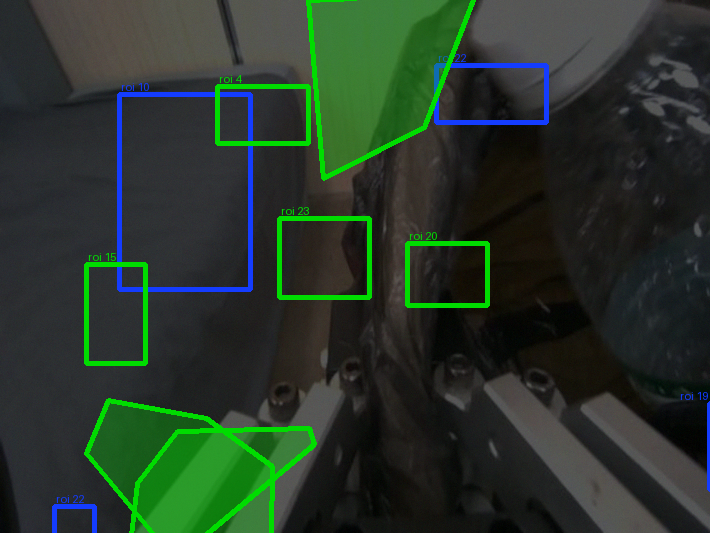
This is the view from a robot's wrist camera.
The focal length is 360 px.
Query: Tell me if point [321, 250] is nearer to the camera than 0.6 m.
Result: No
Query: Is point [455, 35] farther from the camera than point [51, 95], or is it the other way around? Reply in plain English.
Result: Measured from the camera, the farther of point [455, 35] and point [51, 95] is point [51, 95].
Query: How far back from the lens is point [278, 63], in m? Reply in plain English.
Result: Seen from the camera, point [278, 63] lies at a depth of 0.79 m.
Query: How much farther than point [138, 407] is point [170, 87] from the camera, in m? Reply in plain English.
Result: Depth-wise, point [170, 87] exceeds point [138, 407] by 0.44 m.
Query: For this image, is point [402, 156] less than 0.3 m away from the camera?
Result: Yes
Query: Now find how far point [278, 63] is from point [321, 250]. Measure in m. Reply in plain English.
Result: Between point [321, 250] and point [278, 63], the distance is 0.33 m.
